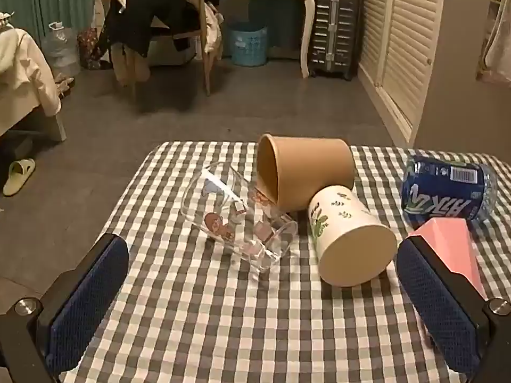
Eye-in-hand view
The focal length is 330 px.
> Scanning this photo from top to bottom, which do you reach first, the brown paper cup at pixel (293,167) or the white paper cup at pixel (355,244)?
The brown paper cup
> Using only one horizontal arrow key, which one, left or right, walks a crosshair from the white paper cup at pixel (355,244) onto the blue bottle at pixel (435,187)?
Right
> Suppose the blue bottle at pixel (435,187) slid a tiny bit right within the picture. Would its on-screen distance from the brown paper cup at pixel (293,167) grow?
Yes
